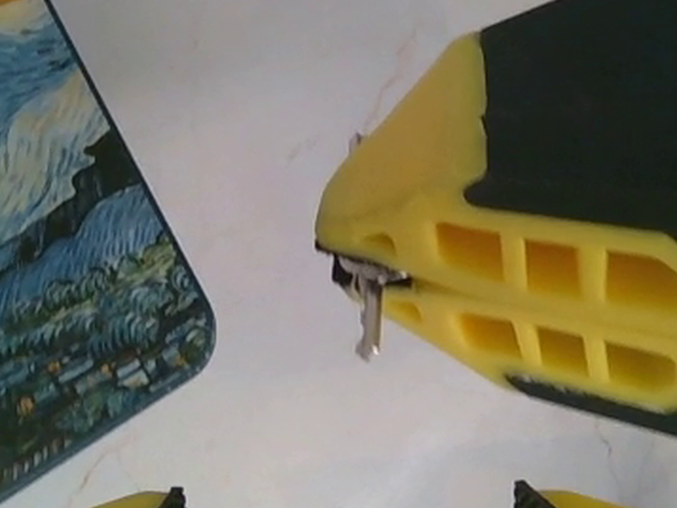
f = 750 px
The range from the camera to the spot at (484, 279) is 107 mm.
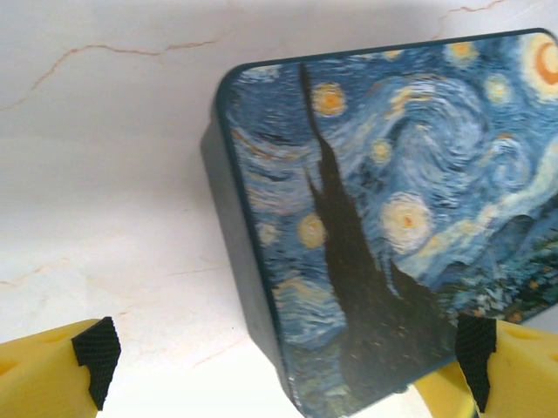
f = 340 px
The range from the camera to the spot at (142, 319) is 171 mm.
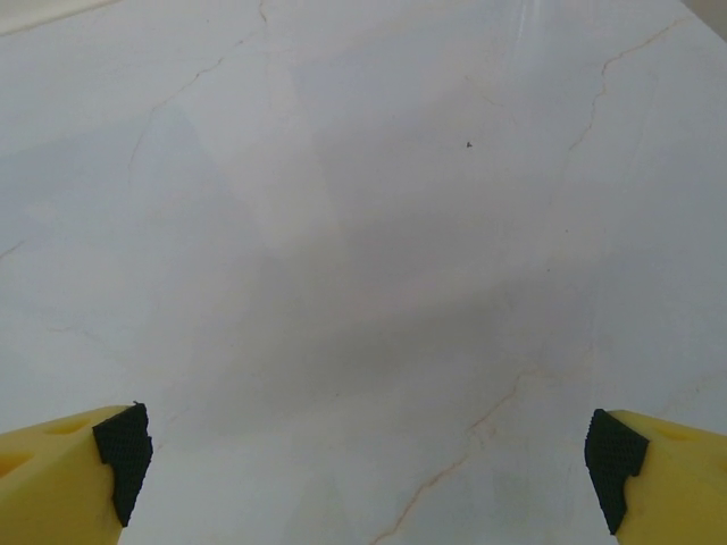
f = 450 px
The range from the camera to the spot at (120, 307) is 219 mm.
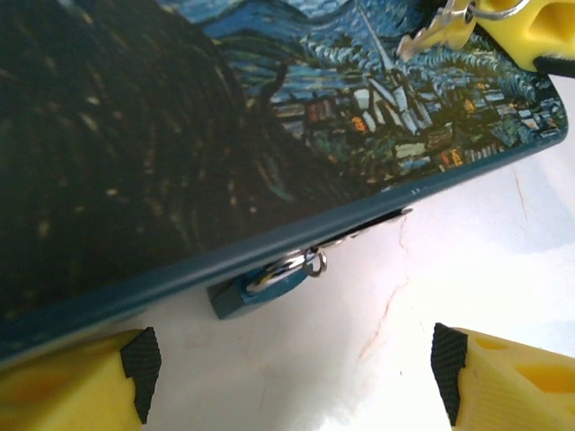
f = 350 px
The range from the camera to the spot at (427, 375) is 143 mm.
